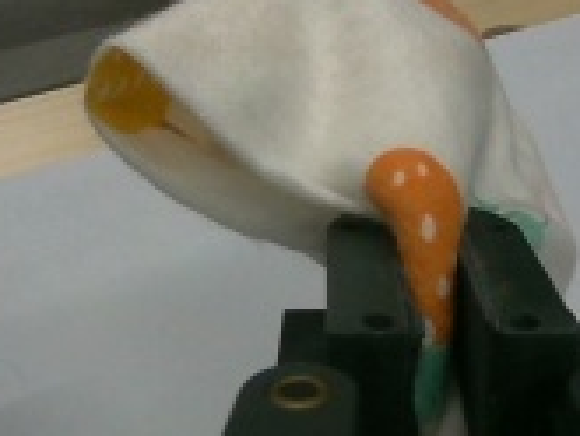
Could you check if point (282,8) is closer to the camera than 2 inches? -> no
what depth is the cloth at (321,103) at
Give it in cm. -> 11.1 centimeters
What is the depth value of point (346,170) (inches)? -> 4.2 inches
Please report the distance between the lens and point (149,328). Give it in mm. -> 307 millimeters
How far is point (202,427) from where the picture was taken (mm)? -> 272 millimeters
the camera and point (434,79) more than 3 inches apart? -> yes
